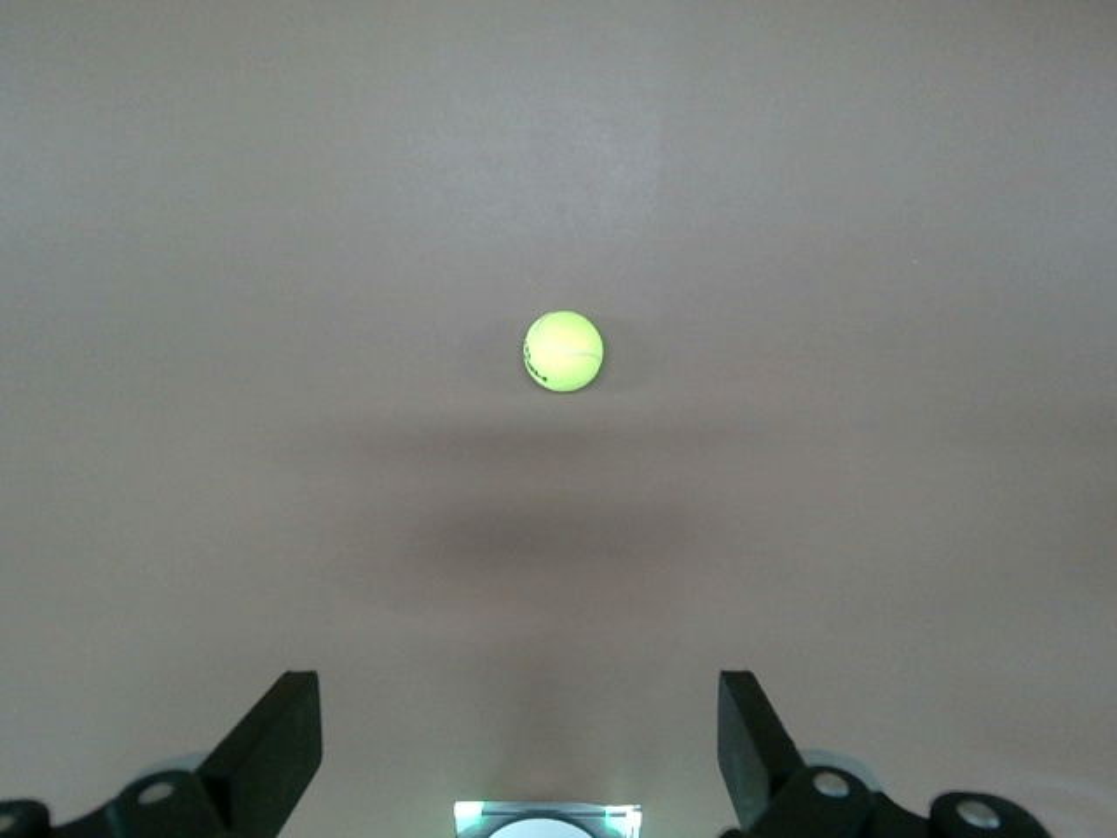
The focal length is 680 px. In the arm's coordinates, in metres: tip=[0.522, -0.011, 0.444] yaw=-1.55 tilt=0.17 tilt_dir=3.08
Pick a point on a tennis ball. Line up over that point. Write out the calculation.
Tennis ball: at (564, 350)
Where the gripper would land: (557, 378)
Offset right in the image: about 0.005 m
Offset up in the image: about 0.024 m
Image right, in the arm's axes = (cos(yaw), sin(yaw)) = (cos(-1.55), sin(-1.55)) = (0.021, -1.000)
Image up, in the arm's axes = (-sin(yaw), cos(yaw)) = (1.000, 0.021)
Move = offset right * image right + offset up * image up = 0.005 * (0.021, -1.000) + 0.024 * (1.000, 0.021) = (0.024, -0.004) m
Goal = tip + move = (0.522, -0.011) + (0.024, -0.004) = (0.546, -0.015) m
Length of the move = sqrt(0.024^2 + (-0.004)^2) = 0.024 m
Lined up before moving (within 0.02 m)? 0.024 >= 0.02, so no
